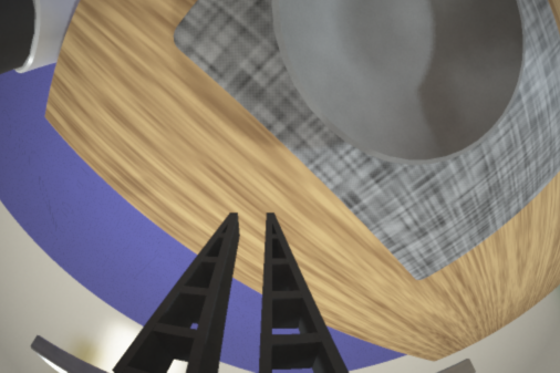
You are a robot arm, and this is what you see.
- what's the in-plane offset to the bowl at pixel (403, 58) from the tool tip's line
(1) 8 cm to the right / 9 cm down (2) 8 cm to the right / 9 cm up (3) 8 cm to the left / 9 cm up (4) 8 cm to the left / 9 cm down
- (2) 8 cm to the right / 9 cm up
- what's the in-plane offset to the spot at pixel (529, 230) from the tool tip's line
(1) 34 cm to the left / 7 cm up (2) 34 cm to the right / 7 cm down (3) 34 cm to the right / 7 cm up (4) 34 cm to the left / 7 cm down
- (2) 34 cm to the right / 7 cm down
- what's the in-plane offset to the spot at pixel (252, 241) from the tool tip's line
(1) 1 cm to the left / 7 cm down (2) 1 cm to the left / 7 cm up
- (1) 1 cm to the left / 7 cm down
